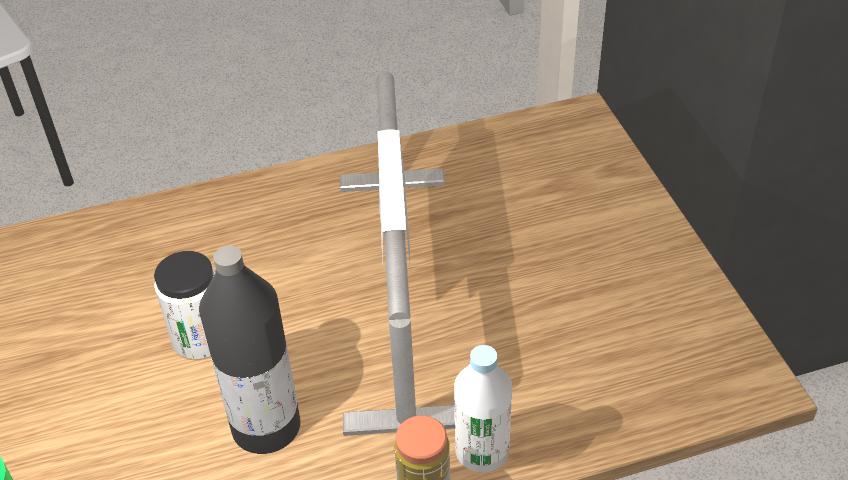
what depth is the spot at (493, 463) at
Report lengths in meters. Return JSON.
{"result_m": 1.33}
distance camera the bottle seen at (249, 355)
Report lengths in meters. Return JSON.
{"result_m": 1.23}
closest to cam between the spot at (610, 95) and the jar seen at (422, 450)? Return JSON.
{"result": "jar seen at (422, 450)"}
What distance separates the spot at (249, 22) from the camera? Report lengths in meters. Return JSON.
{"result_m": 3.57}
How do the spot at (248, 345) and the spot at (406, 9) compare, which is closer to the camera? Return JSON.
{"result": "spot at (248, 345)"}
What is the distance between the camera and the spot at (432, 455)? Report lengths in meters. Return JSON.
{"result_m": 1.21}
Checking: how far is the spot at (398, 471) from my camera right now? Report lengths in meters. Return JSON.
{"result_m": 1.26}
how far away is the jar seen at (422, 450) from the bottle seen at (249, 355)
Report lengths in meters. Return JSON.
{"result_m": 0.22}
